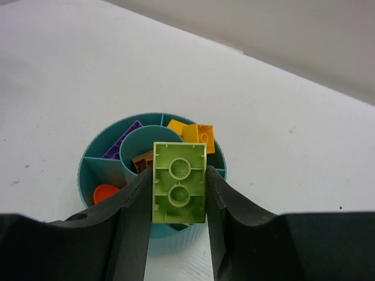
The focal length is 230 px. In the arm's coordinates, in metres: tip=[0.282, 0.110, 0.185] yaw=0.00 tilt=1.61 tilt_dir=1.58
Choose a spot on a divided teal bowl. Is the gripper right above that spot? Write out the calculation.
Divided teal bowl: at (88, 170)
Spot straight below the gripper: (180, 171)
Gap right in the picture: about -0.092 m
Gap up in the picture: about 0.051 m
Picture right, in the arm's axes = (cos(yaw), sin(yaw)) = (cos(0.00), sin(0.00)) = (1.000, 0.000)
Picture up, in the arm's axes = (-sin(yaw), cos(yaw)) = (0.000, 1.000)
Move = gap right * picture right + gap up * picture up = -0.092 * (1.000, 0.000) + 0.051 * (0.000, 1.000) = (-0.092, 0.051) m
New position = tip + move = (0.282, 0.110) + (-0.092, 0.051) = (0.190, 0.161) m
Length of the move = sqrt((-0.092)^2 + 0.051^2) = 0.105 m
Lined up (within 0.02 m)? 0.105 >= 0.02, so no
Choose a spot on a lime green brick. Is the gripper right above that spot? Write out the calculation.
Lime green brick: at (179, 183)
Spot straight below the gripper: (180, 171)
Gap right in the picture: about -0.001 m
Gap up in the picture: about -0.013 m
Picture right, in the arm's axes = (cos(yaw), sin(yaw)) = (cos(0.00), sin(0.00)) = (1.000, 0.000)
Picture up, in the arm's axes = (-sin(yaw), cos(yaw)) = (0.000, 1.000)
Move = gap right * picture right + gap up * picture up = -0.001 * (1.000, 0.000) + (-0.013) * (0.000, 1.000) = (-0.001, -0.013) m
New position = tip + move = (0.282, 0.110) + (-0.001, -0.013) = (0.281, 0.097) m
Length of the move = sqrt((-0.001)^2 + (-0.013)^2) = 0.013 m
Lined up (within 0.02 m)? 0.013 < 0.02, so yes
